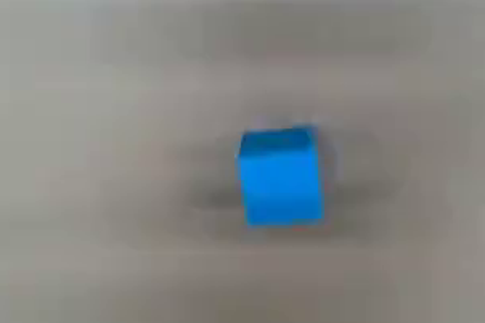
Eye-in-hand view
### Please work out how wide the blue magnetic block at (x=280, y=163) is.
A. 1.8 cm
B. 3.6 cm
B. 3.6 cm

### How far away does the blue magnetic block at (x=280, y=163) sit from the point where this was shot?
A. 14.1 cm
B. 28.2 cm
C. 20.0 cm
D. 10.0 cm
B. 28.2 cm

